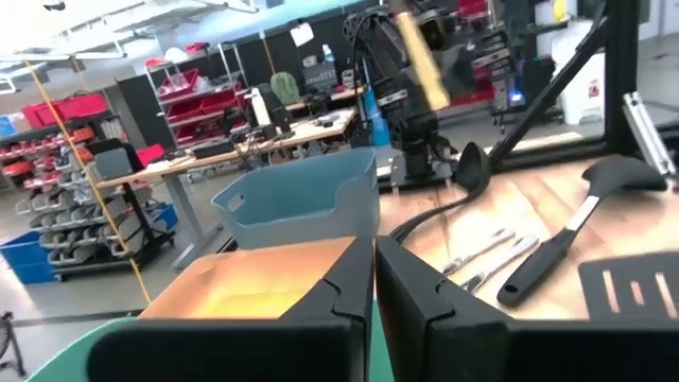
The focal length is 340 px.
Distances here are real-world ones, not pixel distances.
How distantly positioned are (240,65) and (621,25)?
14.923 ft

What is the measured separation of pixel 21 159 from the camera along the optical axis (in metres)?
2.772

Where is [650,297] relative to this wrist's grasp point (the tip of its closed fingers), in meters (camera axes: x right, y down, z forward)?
(0.251, 0.068, 0.178)

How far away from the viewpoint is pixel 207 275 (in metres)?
0.504

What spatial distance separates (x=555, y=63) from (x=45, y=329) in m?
4.895

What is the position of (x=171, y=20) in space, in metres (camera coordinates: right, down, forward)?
(-2.263, -2.300, 4.507)

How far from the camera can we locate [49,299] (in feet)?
8.844

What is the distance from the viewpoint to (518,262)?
43.2 centimetres

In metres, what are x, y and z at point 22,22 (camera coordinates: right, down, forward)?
(-3.640, -1.955, 3.892)

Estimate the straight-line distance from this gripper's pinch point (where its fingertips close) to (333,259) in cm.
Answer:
37.6

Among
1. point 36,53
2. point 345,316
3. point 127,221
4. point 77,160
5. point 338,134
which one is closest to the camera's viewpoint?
point 345,316

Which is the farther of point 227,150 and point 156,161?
point 156,161

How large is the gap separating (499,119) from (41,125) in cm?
428.9

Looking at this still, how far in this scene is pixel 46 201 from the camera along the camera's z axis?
2813mm

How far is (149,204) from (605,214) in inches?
141.65

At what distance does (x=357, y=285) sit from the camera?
0.071 m

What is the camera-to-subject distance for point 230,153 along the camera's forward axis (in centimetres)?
228.3

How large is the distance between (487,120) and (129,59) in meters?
4.746

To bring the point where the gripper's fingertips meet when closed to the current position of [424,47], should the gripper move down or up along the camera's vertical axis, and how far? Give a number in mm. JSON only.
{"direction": "up", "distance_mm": 214}

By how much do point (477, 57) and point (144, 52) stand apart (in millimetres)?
5381

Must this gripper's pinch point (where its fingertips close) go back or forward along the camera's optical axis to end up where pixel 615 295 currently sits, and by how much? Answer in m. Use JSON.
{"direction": "forward", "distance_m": 0.190}

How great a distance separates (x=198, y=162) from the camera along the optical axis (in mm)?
2290

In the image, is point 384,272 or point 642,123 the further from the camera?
point 642,123

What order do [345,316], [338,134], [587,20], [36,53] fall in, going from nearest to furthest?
[345,316]
[338,134]
[587,20]
[36,53]

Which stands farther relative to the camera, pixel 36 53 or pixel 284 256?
pixel 36 53

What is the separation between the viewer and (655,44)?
4162 millimetres

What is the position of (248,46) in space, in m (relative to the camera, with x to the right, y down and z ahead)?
(-1.209, -1.919, 4.429)
